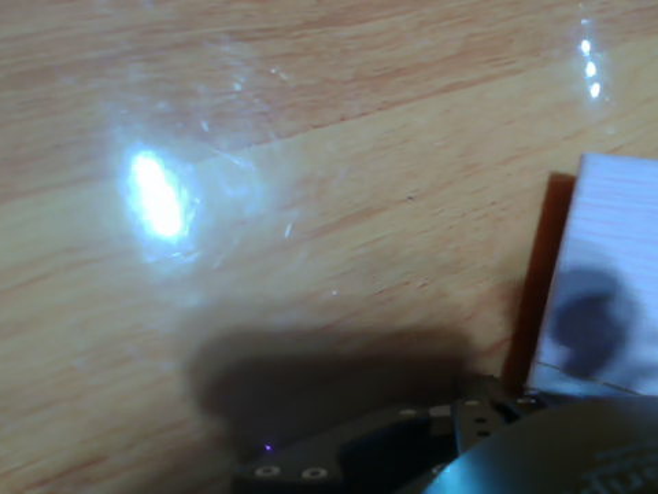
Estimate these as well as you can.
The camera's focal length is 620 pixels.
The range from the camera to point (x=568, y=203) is 23.0cm.
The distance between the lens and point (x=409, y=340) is 21.8cm.
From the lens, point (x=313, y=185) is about 21.4cm away.
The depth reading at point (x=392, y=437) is 12.9cm.
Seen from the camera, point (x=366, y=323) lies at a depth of 21.6cm.
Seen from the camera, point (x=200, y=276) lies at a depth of 20.6cm.
